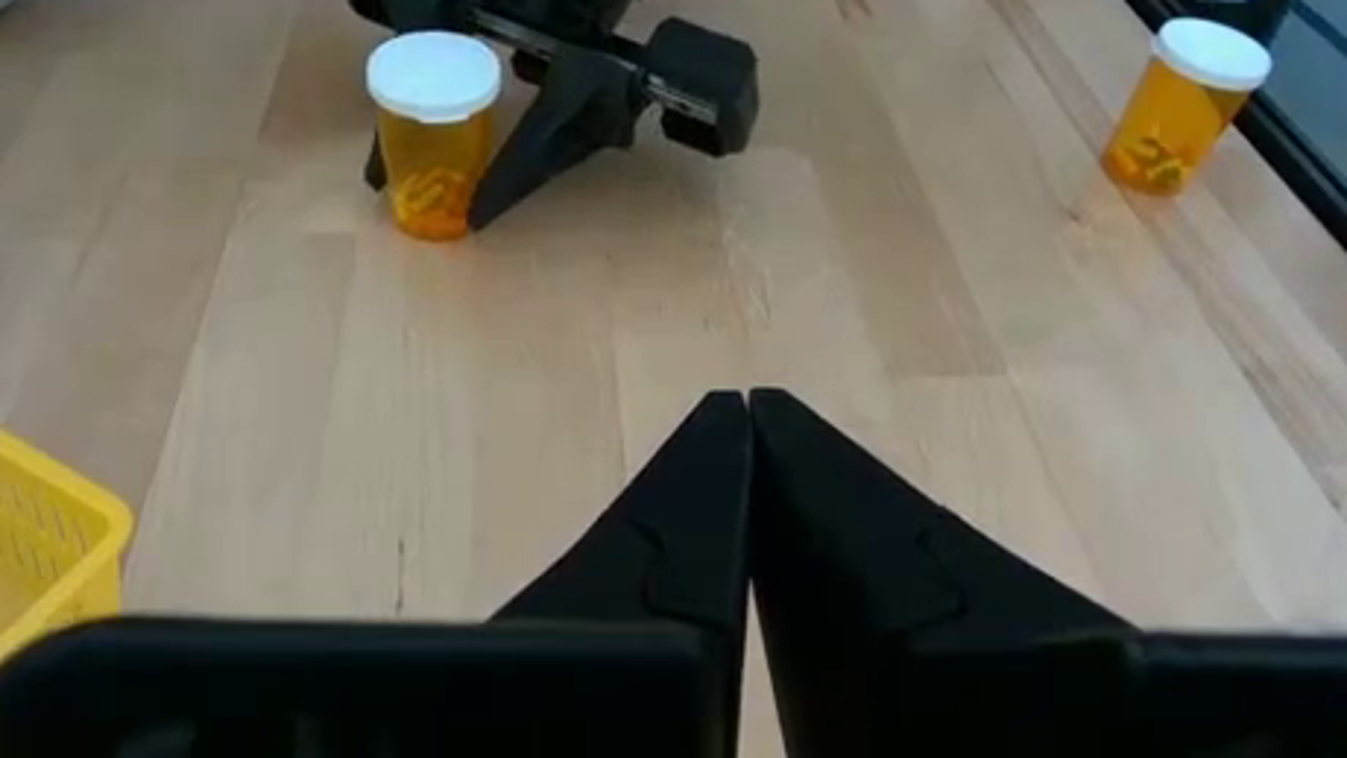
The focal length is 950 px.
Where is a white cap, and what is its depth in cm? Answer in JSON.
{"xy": [434, 71], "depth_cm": 32.1}
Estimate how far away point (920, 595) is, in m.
0.062
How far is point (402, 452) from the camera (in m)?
0.291
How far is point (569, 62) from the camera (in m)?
0.349
